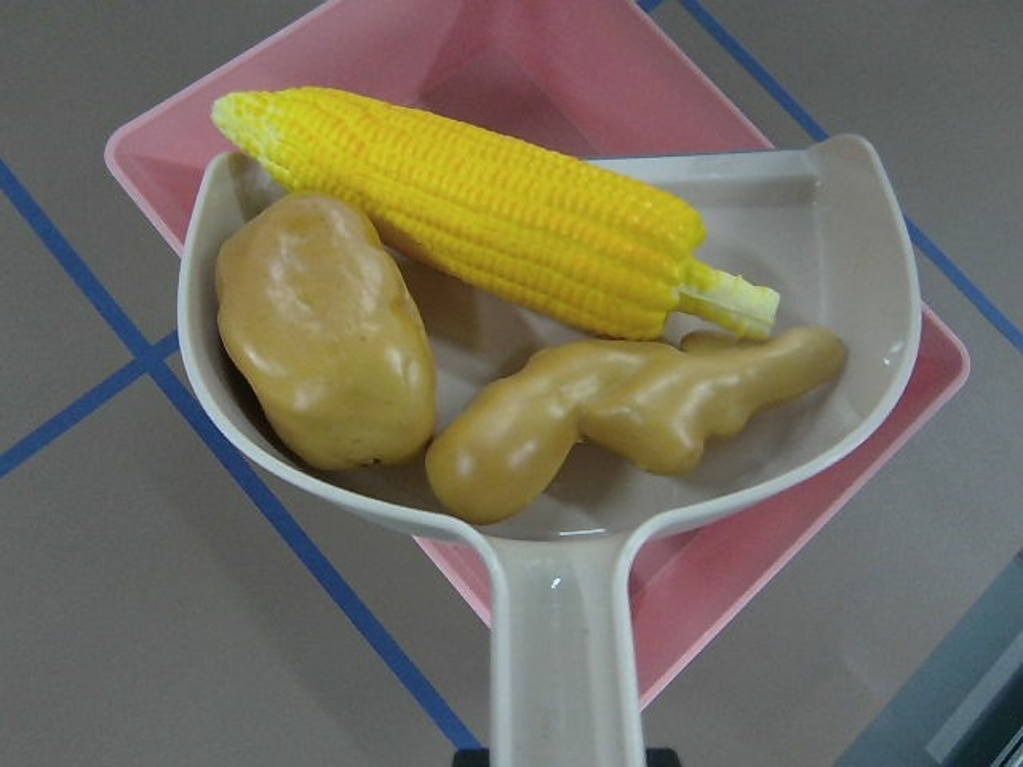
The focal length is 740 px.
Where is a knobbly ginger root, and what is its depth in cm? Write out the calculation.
Position in the image: (648, 400)
Endpoints: (427, 459), (845, 351)
Size in the image = √((845 − 427)² + (459 − 351)²) = 432 px
Actual size ≈ 11.7 cm
Depth = focal length × actual size ÷ size in the image = 740 × 11.7 ÷ 432 = 20.0 cm
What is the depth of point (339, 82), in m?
0.386
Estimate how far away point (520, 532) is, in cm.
19.8
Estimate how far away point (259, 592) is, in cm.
37.6
